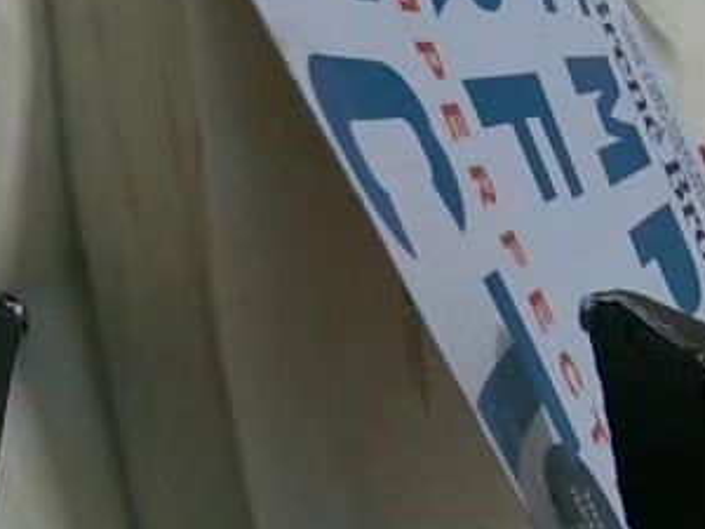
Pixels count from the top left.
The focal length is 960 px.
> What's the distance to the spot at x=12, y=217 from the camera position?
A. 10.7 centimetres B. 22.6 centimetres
A
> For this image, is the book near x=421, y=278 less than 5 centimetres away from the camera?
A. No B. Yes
A
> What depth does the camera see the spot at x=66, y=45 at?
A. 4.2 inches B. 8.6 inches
A
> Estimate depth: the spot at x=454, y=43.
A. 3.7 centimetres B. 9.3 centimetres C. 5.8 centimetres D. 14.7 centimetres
D
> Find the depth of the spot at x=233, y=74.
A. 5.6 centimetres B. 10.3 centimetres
B
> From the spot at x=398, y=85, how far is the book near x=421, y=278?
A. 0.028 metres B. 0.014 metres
A
